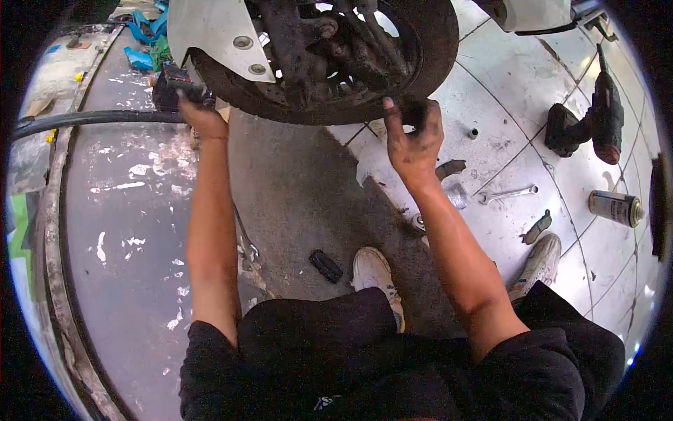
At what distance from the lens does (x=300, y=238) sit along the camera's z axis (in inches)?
25.67

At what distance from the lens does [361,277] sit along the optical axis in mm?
527

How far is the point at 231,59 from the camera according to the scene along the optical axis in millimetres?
174

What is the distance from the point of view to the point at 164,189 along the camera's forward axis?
66.3 centimetres

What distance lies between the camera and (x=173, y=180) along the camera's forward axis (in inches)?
28.28

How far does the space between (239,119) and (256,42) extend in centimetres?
66.8

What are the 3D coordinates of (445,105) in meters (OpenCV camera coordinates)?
(0.256, -0.243, 0.426)

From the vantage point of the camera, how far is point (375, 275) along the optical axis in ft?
1.664

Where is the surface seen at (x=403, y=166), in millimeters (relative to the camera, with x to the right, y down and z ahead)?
(90, -57, 280)

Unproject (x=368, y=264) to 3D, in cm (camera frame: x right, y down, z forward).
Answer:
(7.6, 14.0, 52.1)

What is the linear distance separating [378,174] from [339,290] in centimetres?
35.4

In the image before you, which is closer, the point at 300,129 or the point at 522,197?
the point at 522,197

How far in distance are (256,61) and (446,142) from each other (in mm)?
424

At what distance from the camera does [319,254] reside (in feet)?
2.066

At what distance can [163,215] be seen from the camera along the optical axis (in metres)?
0.604

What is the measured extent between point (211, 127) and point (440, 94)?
49.7 cm

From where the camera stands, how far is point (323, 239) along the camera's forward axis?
61.6 centimetres

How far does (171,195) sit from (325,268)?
665mm

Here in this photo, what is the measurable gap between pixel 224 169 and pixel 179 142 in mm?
849
